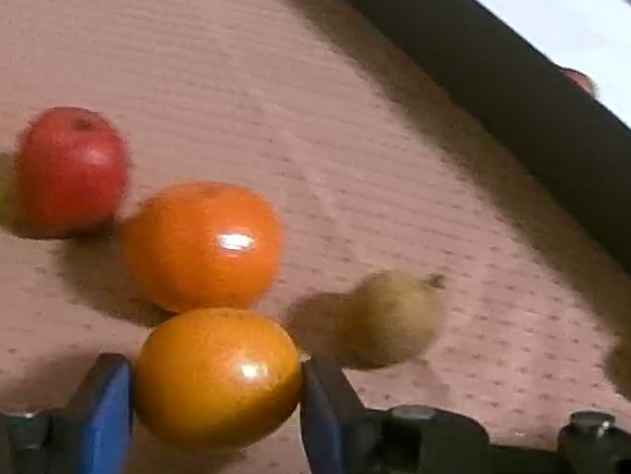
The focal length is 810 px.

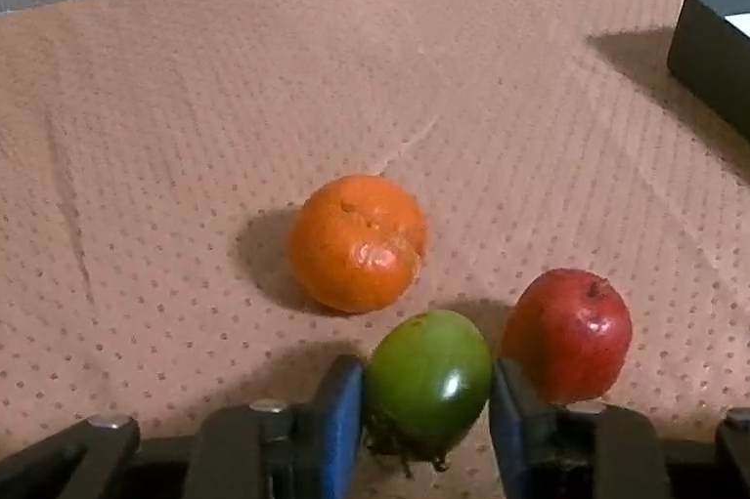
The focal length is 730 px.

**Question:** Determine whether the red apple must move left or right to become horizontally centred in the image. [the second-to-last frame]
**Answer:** right

